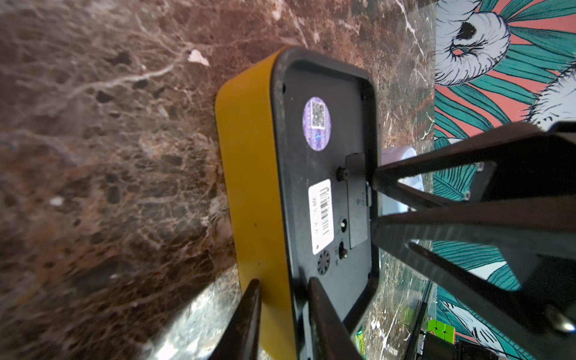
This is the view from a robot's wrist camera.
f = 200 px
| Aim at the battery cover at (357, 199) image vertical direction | up |
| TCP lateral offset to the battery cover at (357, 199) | 47 mm right |
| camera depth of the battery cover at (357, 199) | 126 mm |
